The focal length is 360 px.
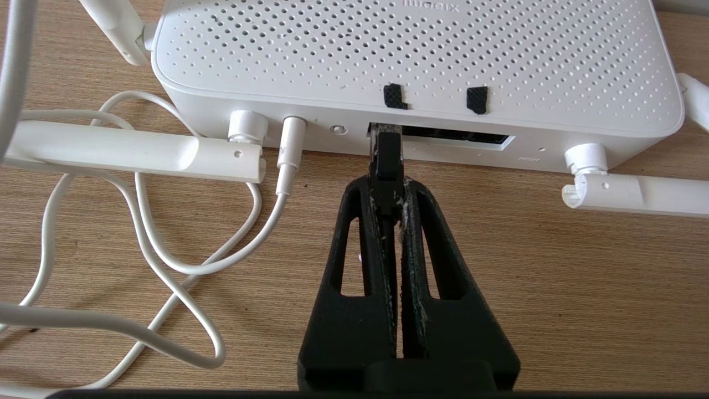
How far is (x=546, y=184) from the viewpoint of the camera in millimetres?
159

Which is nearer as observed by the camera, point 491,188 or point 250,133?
point 250,133

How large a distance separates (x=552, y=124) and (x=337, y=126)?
0.255ft

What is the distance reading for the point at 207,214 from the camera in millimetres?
141

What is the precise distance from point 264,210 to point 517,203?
4.19 inches

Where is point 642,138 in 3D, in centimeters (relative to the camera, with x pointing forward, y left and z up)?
(13.2, -10.6, 2.4)

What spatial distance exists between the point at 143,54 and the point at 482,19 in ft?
0.436

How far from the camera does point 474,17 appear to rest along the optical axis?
139 mm

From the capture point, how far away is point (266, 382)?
125 mm

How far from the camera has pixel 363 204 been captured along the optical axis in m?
0.112

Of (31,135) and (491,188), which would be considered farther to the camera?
(491,188)

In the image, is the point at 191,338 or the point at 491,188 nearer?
the point at 191,338

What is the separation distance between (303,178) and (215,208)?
0.036 meters

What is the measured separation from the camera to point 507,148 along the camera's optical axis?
143mm

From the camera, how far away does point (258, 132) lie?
0.128 m

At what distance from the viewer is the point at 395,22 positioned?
13.5 centimetres

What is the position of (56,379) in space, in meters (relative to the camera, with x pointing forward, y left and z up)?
(0.119, 0.098, -0.058)

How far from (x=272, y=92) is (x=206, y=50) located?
0.092ft

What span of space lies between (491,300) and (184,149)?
125mm

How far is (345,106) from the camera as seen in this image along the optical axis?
124 mm

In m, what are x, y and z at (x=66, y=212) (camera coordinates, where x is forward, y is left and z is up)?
(0.136, 0.108, -0.003)
